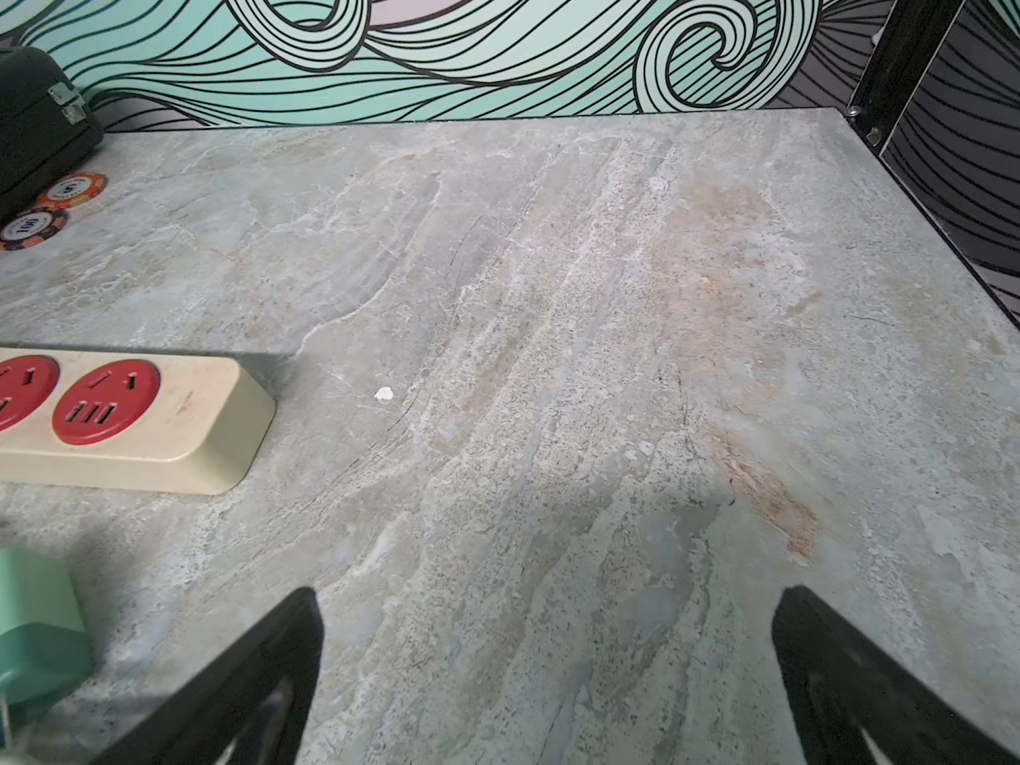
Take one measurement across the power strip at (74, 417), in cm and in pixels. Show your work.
Real span ≈ 5.3 cm
Edges: (71, 485), (78, 351)
Span in pixels = sqrt((78 - 71)^2 + (485 - 351)^2) = 134 px
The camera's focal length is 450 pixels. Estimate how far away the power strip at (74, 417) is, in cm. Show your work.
Depth = focal length * real span / span in pixels = 450 * 5.3 / 134 = 17.8 cm
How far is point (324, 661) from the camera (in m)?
0.153
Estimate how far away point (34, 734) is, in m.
0.141
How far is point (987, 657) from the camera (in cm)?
15.2
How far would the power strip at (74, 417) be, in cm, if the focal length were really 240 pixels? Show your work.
Depth = focal length * real span / span in pixels = 240 * 5.3 / 134 = 9.5 cm
